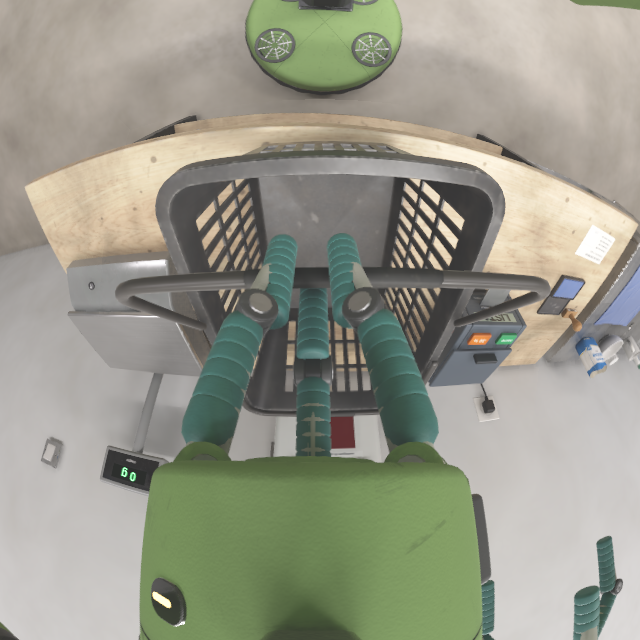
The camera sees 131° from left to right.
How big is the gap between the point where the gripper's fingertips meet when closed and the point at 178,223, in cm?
15.9

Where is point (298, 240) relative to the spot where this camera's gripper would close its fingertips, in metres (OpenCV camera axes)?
(-0.034, -0.118, 0.353)

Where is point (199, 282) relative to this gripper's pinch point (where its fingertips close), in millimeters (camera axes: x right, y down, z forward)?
(-55, 4, -1)

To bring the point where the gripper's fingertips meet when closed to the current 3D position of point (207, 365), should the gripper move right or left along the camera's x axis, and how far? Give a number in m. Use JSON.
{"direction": "left", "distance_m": 0.027}

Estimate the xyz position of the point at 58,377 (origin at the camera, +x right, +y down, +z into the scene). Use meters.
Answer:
(-0.985, 0.217, 0.717)

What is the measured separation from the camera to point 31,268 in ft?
3.788

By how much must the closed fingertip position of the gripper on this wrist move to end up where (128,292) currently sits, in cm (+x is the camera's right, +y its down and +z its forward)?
(-10.2, 0.7, 0.2)

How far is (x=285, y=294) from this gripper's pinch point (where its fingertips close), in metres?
0.032

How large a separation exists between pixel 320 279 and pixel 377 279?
1.03 inches

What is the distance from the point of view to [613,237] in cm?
41.4

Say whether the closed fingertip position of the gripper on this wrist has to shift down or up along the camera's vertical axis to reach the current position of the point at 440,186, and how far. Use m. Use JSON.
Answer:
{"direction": "up", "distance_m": 0.128}

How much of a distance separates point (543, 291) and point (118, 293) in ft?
0.827

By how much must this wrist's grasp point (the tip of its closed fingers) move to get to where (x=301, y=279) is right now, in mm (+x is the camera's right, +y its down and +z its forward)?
(-5, 4, -2)

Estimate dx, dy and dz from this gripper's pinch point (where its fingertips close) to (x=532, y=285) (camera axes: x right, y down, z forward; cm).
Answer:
(12.4, 0.2, -0.2)

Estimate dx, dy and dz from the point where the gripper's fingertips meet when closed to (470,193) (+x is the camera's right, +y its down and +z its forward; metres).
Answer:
(0.143, -0.095, 0.088)

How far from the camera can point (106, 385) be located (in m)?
0.730

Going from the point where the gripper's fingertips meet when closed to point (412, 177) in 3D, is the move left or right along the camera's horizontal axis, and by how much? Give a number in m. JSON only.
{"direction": "right", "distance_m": 0.071}

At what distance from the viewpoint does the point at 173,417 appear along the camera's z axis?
2.278ft

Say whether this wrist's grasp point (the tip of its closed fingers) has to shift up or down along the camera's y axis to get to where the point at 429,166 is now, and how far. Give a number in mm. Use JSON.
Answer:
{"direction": "up", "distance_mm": 89}

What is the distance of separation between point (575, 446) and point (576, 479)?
0.125 meters
